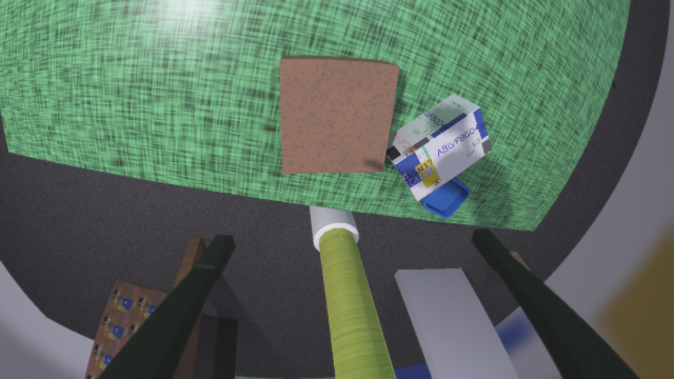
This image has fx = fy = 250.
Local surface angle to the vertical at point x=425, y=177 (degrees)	90°
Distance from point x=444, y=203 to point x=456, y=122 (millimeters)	226mm
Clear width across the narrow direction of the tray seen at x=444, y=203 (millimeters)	71mm
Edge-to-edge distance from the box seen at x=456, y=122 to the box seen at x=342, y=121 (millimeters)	13mm
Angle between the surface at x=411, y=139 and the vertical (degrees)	0°
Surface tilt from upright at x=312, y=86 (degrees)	90°
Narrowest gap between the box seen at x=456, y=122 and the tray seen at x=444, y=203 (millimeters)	37mm
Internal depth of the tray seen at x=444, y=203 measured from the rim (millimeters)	20mm
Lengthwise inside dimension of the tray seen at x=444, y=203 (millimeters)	82mm
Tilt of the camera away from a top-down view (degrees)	36°
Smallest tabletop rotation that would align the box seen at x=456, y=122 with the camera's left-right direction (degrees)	35°
